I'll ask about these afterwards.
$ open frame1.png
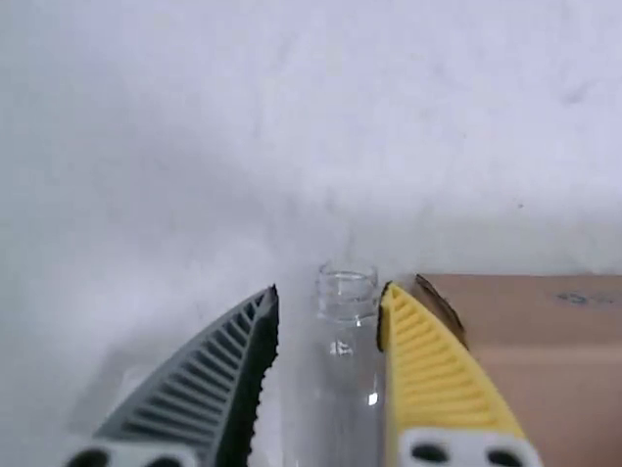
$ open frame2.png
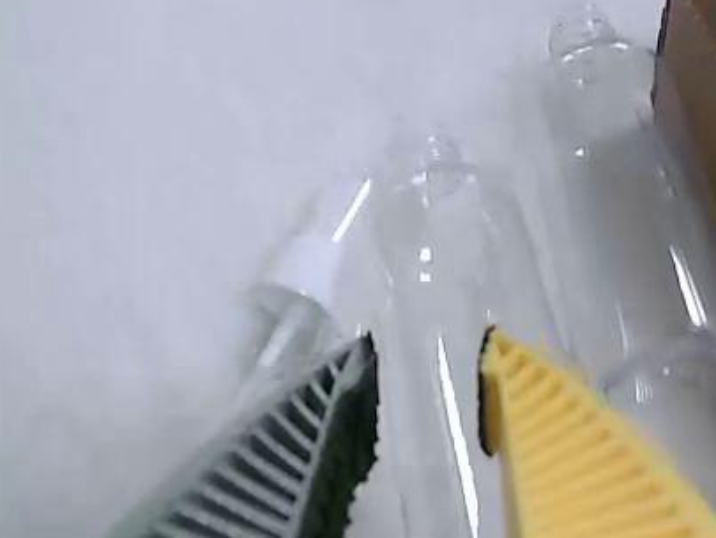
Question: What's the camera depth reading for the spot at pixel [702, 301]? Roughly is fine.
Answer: 0.20 meters

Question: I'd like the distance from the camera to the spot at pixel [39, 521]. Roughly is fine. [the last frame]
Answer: 0.20 meters

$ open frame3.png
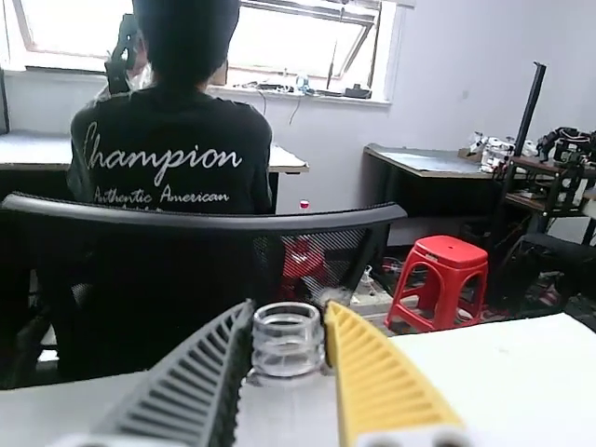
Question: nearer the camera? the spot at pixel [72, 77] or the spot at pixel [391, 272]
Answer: the spot at pixel [72, 77]

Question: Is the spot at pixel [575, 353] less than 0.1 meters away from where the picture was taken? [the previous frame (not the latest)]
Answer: no

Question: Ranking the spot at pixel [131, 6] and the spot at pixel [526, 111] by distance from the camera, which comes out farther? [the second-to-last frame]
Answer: the spot at pixel [131, 6]

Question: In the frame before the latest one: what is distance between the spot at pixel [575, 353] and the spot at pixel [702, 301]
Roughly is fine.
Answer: 0.04 meters

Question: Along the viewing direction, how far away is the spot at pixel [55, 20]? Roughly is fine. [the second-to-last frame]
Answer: 0.31 meters

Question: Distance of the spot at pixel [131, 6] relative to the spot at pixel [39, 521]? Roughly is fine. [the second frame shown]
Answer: 0.19 meters

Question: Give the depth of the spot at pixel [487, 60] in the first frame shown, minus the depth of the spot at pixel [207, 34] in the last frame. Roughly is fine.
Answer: -0.60 meters

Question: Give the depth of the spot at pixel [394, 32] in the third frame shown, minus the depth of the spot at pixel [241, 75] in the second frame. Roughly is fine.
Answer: 1.81 meters

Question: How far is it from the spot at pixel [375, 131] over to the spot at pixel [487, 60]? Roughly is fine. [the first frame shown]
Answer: 0.04 meters

